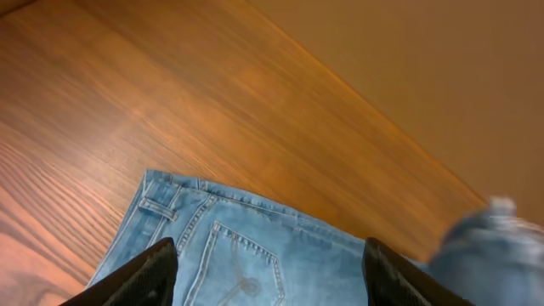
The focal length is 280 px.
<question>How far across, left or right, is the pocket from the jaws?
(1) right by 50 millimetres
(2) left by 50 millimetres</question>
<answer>(2) left by 50 millimetres</answer>
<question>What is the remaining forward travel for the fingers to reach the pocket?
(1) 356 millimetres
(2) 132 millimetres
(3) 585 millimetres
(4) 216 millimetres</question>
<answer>(4) 216 millimetres</answer>
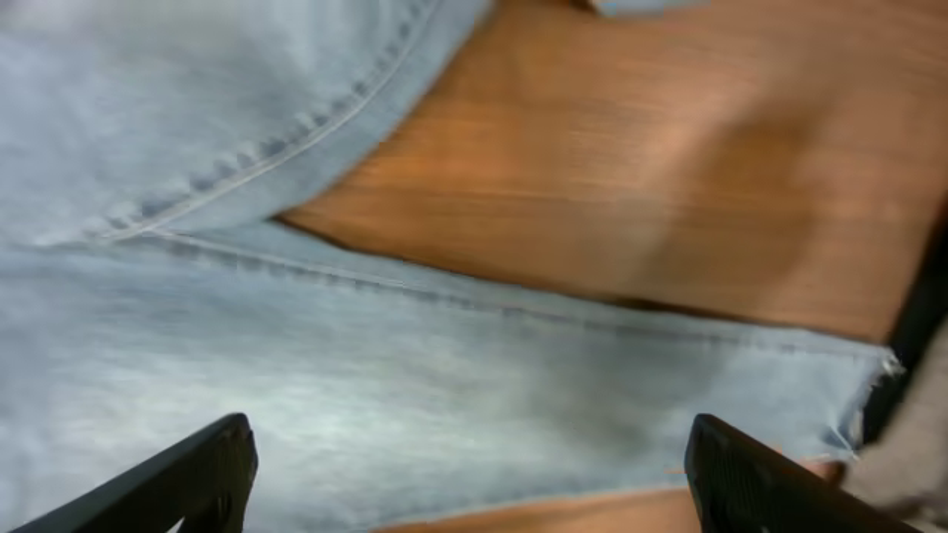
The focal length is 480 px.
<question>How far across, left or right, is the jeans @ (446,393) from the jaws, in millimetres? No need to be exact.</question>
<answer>left by 19 millimetres</answer>
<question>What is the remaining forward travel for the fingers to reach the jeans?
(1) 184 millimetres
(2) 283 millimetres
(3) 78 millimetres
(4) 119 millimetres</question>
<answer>(1) 184 millimetres</answer>
